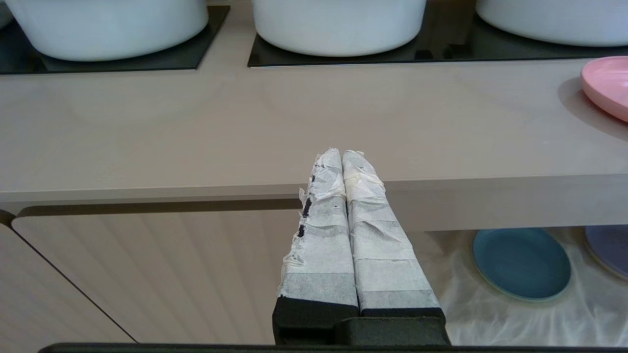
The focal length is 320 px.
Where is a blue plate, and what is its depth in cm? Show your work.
Location: (521, 262)
Edge pixels: (476, 264), (570, 264)
Apparent span = 570 − 476 = 94 px
Physical span ≈ 19.3 cm
Depth = focal length × physical span ÷ apparent span = 320 × 19.3 ÷ 94 = 65.7 cm
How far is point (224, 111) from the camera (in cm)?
42.9
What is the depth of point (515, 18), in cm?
57.3
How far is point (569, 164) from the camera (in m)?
0.339
